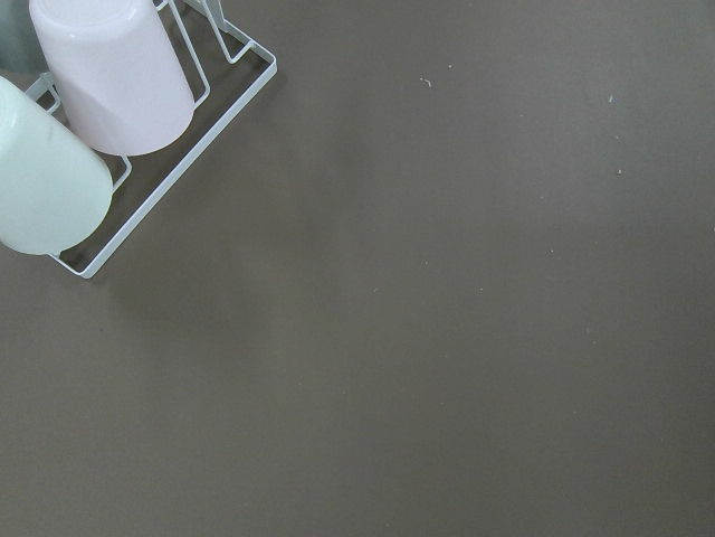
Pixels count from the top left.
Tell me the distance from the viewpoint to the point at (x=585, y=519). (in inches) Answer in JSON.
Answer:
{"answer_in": 14.9}
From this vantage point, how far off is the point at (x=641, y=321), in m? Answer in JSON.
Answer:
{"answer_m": 0.416}
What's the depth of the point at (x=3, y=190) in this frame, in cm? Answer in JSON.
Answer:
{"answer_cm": 25.0}
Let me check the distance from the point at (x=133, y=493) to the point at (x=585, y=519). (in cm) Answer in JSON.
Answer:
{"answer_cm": 32.2}
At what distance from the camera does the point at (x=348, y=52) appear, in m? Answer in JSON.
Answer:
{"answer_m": 0.440}
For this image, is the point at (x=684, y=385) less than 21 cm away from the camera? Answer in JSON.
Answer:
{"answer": false}
